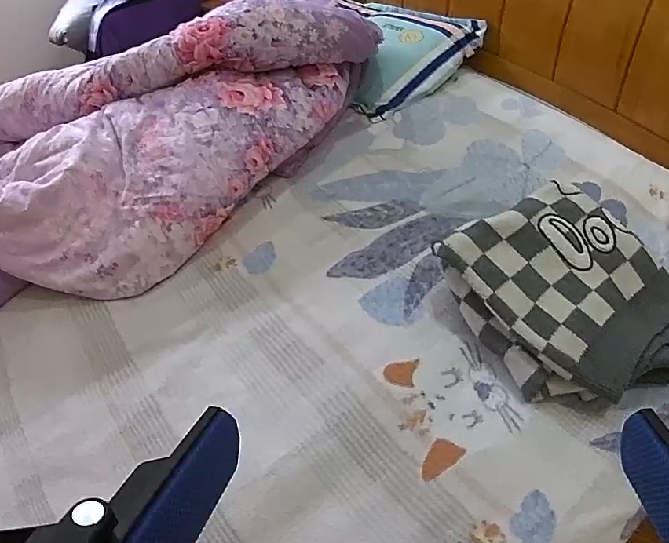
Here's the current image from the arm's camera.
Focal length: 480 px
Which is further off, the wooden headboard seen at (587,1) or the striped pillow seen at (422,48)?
The striped pillow
